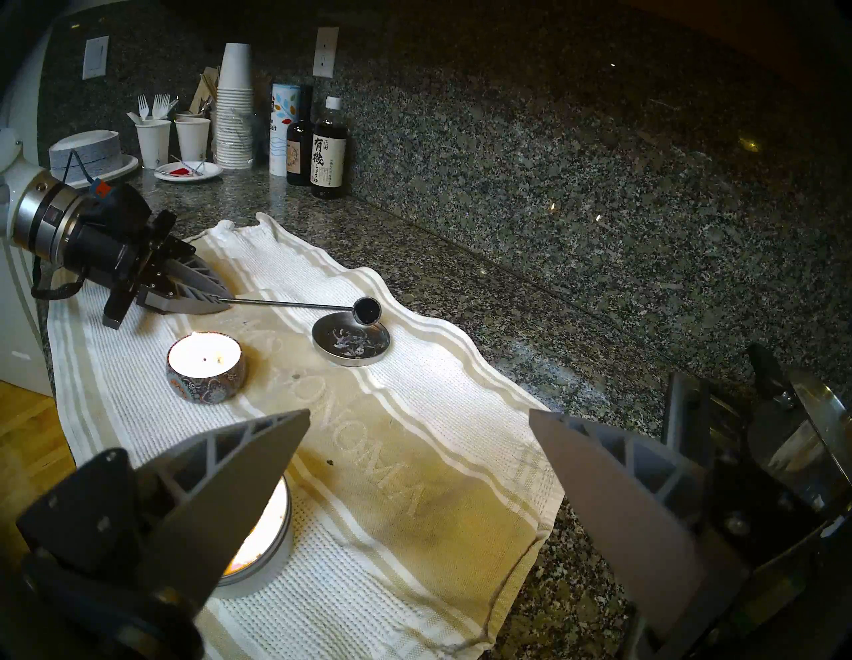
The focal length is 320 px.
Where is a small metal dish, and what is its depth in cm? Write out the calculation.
Location: (347, 342)
Opposite edges: (313, 326), (384, 353)
Apparent size = √((384 - 313)² + (353 - 326)²) = 76 px
Physical size ≈ 8.3 cm
Depth = focal length × physical size / apparent size = 320 × 8.3 / 76 = 34.9 cm
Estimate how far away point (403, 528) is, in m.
0.21
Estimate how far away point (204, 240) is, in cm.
44.7
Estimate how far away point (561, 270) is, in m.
0.54
